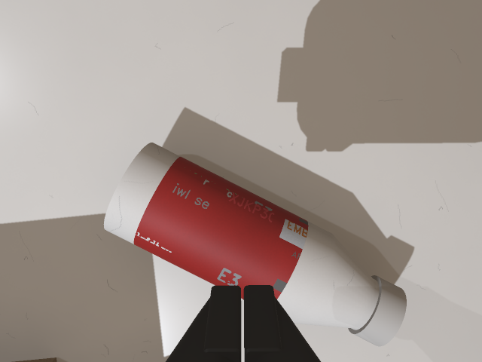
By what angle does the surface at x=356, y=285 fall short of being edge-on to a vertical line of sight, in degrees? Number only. 54
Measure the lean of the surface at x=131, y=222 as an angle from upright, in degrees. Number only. 65
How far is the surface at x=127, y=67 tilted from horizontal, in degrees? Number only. 0
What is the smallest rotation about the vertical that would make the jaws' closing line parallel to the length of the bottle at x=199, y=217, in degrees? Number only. 27
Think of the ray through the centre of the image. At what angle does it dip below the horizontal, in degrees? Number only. 87
